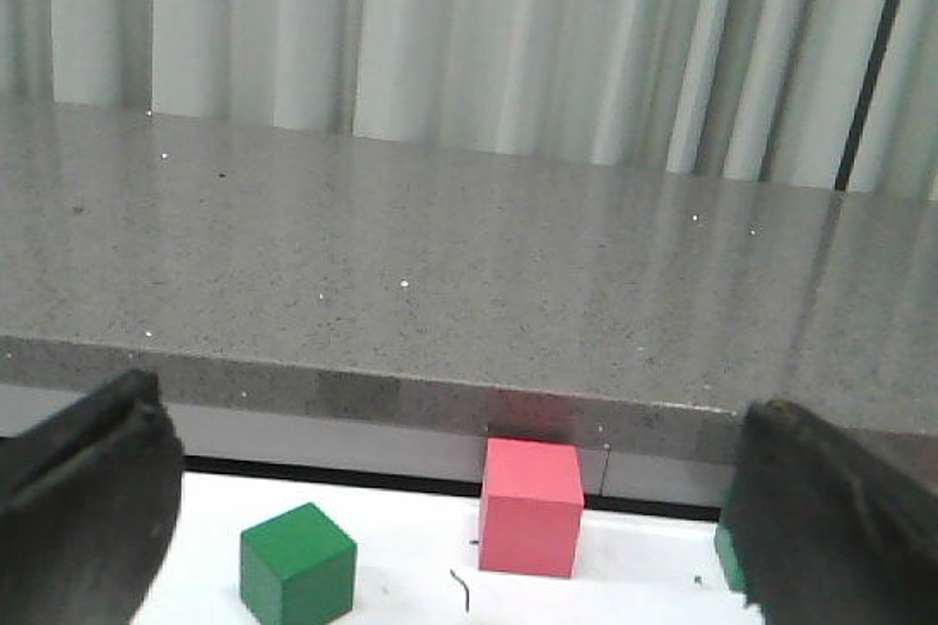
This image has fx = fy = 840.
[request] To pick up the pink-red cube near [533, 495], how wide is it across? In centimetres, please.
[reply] Approximately 6.1 cm.
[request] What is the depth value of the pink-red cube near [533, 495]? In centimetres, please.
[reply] About 51.5 cm.
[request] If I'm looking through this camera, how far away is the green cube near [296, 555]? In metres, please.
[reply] 0.464 m from the camera.
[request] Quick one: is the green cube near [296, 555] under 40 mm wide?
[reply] No.
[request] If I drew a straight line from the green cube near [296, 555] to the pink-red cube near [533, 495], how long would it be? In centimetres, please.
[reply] Straight line: 14.4 cm.
